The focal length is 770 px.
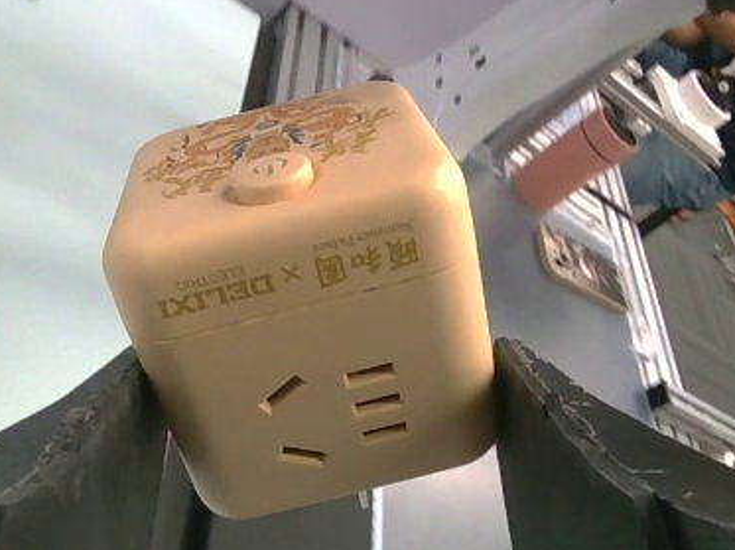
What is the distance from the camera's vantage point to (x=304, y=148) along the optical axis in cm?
12.6

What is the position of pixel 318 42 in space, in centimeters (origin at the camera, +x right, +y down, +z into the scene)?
(-5.3, -24.5, 80.8)

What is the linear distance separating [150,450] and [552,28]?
0.398 metres

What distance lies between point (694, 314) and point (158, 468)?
3.656 m

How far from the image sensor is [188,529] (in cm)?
43.9

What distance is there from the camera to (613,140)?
0.855m

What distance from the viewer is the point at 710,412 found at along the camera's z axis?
0.897 meters

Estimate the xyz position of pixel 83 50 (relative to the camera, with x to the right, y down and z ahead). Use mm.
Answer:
(-221, -175, 588)

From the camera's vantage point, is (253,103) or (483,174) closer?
(253,103)

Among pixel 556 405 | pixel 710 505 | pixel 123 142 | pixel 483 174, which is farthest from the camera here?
pixel 483 174

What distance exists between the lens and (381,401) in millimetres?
130

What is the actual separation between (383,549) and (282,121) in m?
0.441

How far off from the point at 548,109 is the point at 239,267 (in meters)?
0.846

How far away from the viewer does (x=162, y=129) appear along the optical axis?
598 mm

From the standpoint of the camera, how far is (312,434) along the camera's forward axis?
0.428 ft

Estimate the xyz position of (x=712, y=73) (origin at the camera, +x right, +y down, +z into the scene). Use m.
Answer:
(0.659, -0.385, 1.484)

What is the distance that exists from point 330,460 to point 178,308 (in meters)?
0.040

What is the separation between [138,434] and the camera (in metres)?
0.119

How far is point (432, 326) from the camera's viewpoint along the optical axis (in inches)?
4.84

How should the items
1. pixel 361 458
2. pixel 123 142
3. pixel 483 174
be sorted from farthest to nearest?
pixel 483 174
pixel 123 142
pixel 361 458

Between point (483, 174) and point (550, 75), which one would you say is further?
point (483, 174)

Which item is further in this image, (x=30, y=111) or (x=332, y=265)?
(x=30, y=111)
